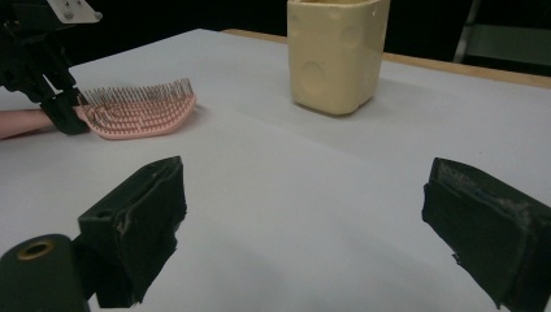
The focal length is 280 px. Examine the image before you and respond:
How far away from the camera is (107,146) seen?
0.955 ft

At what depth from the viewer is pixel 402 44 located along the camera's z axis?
1705 mm

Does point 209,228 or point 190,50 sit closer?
point 209,228

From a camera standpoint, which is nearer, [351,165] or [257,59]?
[351,165]

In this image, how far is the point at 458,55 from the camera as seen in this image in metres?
1.466

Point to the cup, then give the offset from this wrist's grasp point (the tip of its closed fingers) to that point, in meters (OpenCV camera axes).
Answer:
(338,52), offset (0.049, -0.101, 0.146)

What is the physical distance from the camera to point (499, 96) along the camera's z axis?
1.039 feet

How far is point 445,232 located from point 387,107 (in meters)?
0.257

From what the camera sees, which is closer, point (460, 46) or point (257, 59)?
point (257, 59)

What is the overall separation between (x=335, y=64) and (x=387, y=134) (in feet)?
0.276

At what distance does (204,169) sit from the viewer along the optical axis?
24.9cm

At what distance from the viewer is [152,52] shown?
1.780ft

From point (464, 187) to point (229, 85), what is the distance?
14.08 inches

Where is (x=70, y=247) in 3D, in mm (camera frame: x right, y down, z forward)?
(-43, 19, 59)

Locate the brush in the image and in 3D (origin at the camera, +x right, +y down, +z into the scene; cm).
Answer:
(139, 111), at (-15.0, -4.9, 31.2)

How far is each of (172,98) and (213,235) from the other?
19.2cm

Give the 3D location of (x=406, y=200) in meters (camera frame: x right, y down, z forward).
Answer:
(0.095, 0.033, 0.205)

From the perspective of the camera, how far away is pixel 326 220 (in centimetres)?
19.6

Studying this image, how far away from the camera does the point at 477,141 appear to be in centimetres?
25.4
